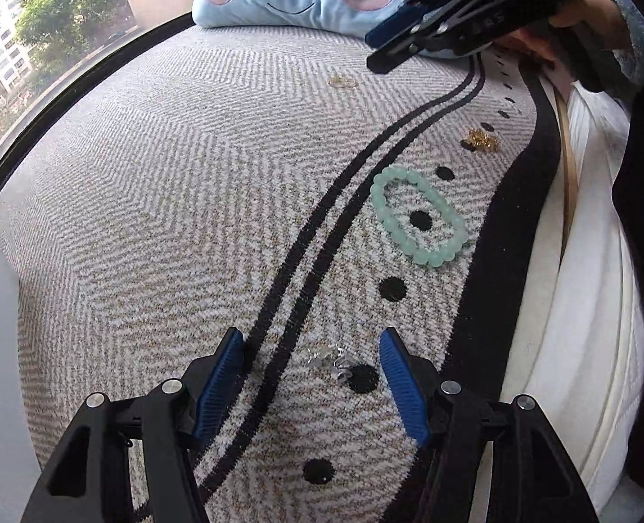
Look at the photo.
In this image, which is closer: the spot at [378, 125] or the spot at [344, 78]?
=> the spot at [378, 125]
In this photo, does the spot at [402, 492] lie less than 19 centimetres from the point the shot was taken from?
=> yes
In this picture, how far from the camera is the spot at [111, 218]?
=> 16.0 centimetres
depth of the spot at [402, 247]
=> 14.3 centimetres
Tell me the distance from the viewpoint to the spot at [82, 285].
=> 13.7 centimetres
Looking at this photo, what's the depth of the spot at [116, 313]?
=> 13.0 centimetres
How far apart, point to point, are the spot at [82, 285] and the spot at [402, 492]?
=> 22.7 centimetres
